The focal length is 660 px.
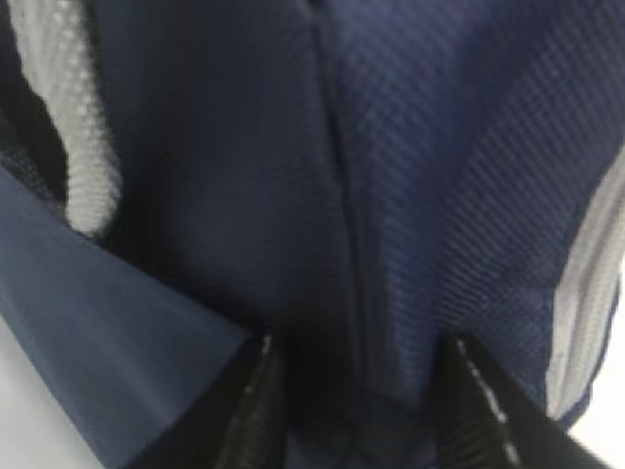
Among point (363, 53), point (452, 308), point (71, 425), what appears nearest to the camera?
point (363, 53)

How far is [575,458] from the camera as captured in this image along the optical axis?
78 mm

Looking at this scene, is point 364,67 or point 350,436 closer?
point 364,67

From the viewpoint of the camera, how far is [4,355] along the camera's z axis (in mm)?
241

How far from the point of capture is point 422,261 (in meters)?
0.099

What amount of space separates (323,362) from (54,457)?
161 millimetres

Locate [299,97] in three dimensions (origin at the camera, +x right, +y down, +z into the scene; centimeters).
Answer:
(-0.2, -1.8, 8.6)

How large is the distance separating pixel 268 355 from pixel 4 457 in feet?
0.541

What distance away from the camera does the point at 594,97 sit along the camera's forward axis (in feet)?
0.322

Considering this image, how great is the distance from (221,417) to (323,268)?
0.026 m

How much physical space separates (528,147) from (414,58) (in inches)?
1.15

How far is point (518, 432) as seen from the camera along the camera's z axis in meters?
0.084

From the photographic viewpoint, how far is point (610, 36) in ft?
0.302

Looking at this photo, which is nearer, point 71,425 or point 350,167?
point 350,167

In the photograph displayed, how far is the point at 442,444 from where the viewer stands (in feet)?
0.358

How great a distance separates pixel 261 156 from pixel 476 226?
36 millimetres

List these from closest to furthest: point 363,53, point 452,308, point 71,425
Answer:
point 363,53 → point 452,308 → point 71,425

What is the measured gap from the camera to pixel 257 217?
10.6 cm

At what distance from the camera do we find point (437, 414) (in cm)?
11.2

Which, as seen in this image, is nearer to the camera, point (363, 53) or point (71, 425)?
point (363, 53)

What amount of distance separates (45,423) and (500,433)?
0.641ft

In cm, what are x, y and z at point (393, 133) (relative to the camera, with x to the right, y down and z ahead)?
(1.1, -1.3, 8.6)

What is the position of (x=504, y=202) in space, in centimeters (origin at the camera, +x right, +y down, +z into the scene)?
(3.1, -0.5, 10.5)
